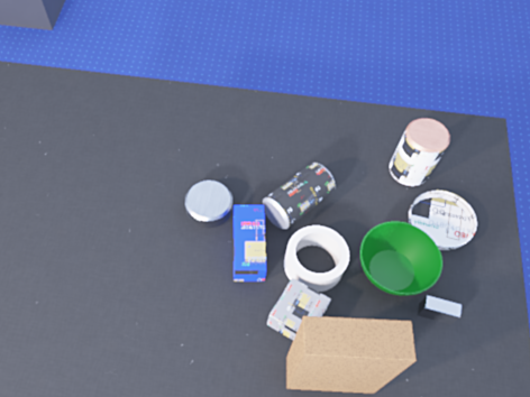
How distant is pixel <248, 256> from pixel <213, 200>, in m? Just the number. 0.132
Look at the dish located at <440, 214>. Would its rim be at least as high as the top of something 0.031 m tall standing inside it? no
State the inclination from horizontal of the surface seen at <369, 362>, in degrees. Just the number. 89
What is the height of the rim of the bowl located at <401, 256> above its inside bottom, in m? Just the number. 0.054
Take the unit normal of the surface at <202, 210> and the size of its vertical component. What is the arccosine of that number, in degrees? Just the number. 1
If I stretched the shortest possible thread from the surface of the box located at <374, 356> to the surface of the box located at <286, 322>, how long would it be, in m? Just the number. 0.018
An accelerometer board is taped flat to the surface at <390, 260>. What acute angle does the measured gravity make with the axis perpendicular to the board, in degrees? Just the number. 0
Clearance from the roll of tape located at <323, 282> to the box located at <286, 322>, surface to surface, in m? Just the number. 0.011
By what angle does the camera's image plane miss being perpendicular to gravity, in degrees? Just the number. 32
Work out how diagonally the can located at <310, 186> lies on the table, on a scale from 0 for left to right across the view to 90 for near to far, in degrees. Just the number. 43
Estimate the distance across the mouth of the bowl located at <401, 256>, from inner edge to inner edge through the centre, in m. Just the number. 0.127
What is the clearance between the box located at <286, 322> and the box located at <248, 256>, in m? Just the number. 0.043
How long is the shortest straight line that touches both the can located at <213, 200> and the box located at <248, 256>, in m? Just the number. 0.007
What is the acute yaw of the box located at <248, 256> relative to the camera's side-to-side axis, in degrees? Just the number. 88
